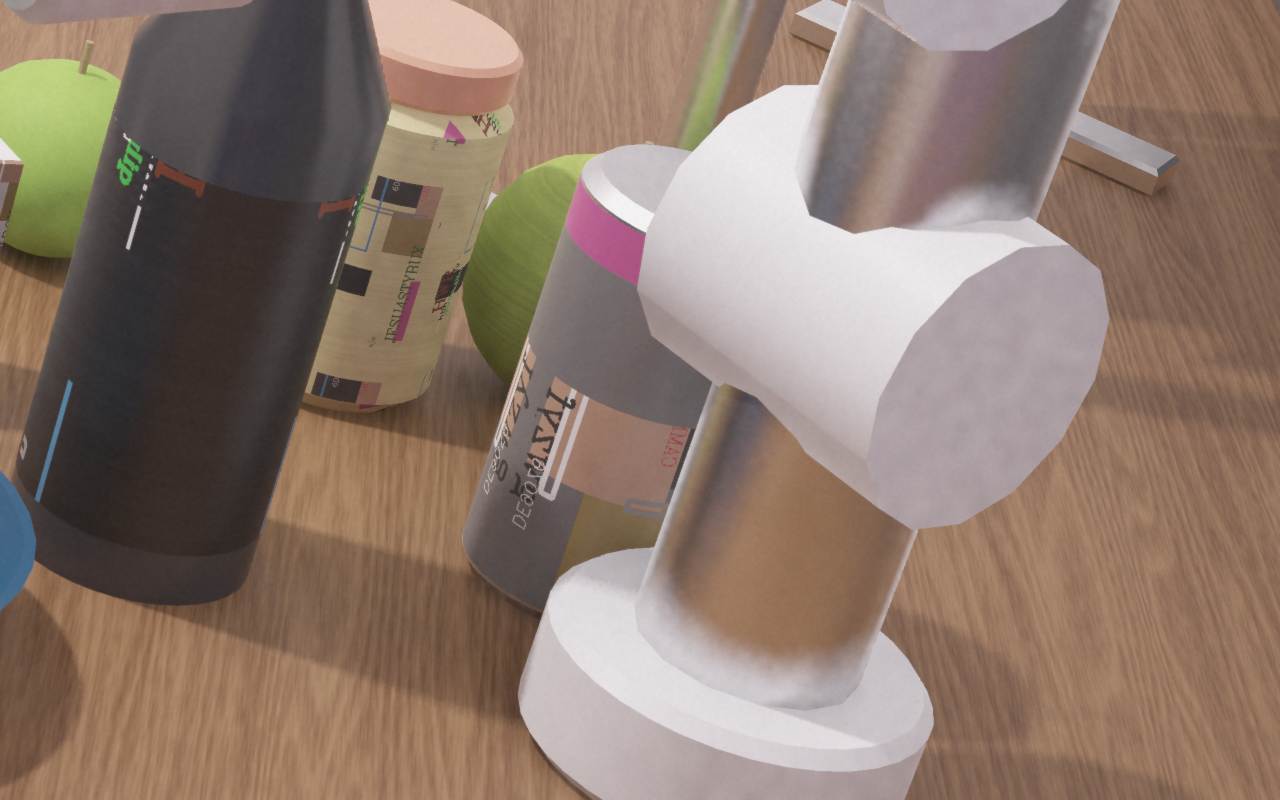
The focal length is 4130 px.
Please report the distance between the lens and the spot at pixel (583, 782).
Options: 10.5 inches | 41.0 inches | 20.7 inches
41.0 inches
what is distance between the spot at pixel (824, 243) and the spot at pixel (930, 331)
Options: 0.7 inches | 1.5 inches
1.5 inches
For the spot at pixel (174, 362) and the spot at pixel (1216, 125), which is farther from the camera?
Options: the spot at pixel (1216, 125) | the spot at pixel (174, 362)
the spot at pixel (1216, 125)
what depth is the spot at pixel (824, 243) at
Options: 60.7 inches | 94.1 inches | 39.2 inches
39.2 inches
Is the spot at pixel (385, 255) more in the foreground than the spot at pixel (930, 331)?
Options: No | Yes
No
